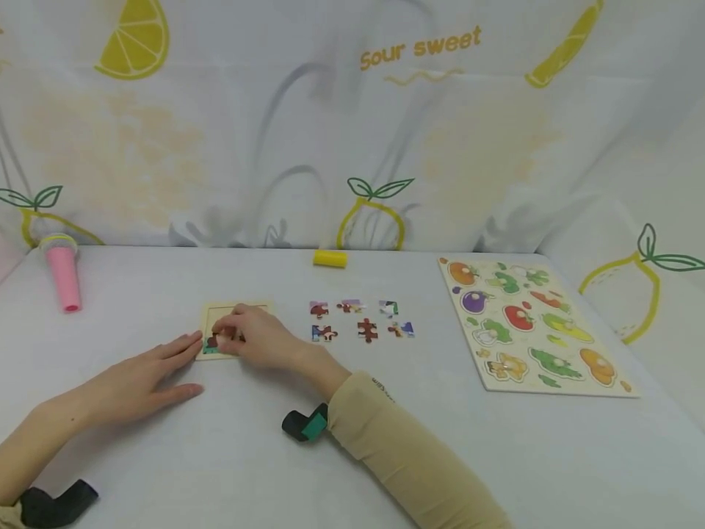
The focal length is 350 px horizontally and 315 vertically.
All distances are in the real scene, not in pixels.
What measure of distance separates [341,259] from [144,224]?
0.344 metres

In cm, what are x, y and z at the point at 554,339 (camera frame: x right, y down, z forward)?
(30.4, 12.6, 55.2)

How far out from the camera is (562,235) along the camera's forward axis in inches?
27.00

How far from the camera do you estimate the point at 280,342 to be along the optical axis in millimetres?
409

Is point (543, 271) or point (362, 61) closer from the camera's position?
point (362, 61)

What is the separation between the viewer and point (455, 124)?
53.0 cm

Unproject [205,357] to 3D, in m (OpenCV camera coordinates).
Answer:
(-0.197, 0.139, 0.449)

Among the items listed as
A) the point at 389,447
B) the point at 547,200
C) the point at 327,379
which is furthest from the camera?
the point at 547,200

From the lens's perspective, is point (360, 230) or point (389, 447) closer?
point (389, 447)

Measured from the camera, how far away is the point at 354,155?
556 millimetres

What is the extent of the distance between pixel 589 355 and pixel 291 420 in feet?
1.441

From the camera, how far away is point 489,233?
702 mm

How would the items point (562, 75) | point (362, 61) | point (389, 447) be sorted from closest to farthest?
1. point (389, 447)
2. point (362, 61)
3. point (562, 75)

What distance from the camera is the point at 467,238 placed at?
2.310ft

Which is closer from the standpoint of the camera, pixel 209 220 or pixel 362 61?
pixel 362 61

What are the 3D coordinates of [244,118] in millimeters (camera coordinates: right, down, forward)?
(-154, -230, 479)

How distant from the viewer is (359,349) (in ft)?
1.644

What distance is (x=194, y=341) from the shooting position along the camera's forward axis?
453 millimetres

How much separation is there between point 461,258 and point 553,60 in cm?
35.7

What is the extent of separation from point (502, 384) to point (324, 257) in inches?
13.42

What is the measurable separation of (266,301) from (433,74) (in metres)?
0.433

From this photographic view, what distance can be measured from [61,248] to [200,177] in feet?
0.830

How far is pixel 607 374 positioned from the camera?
1.679 feet
